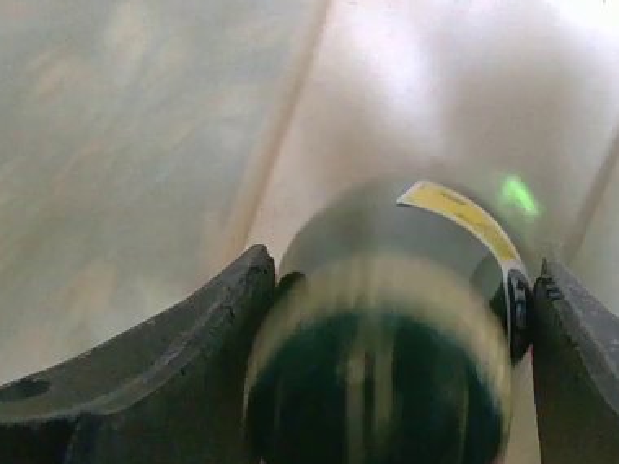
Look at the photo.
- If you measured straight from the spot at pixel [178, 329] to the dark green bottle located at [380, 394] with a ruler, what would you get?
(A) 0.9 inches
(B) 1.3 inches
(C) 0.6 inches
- (B) 1.3 inches
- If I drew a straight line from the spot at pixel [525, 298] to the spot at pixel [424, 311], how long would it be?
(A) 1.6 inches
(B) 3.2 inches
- (A) 1.6 inches
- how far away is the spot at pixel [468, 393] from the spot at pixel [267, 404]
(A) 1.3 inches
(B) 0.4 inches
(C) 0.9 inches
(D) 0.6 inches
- (A) 1.3 inches
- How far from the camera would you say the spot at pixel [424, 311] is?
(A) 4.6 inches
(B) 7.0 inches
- (A) 4.6 inches
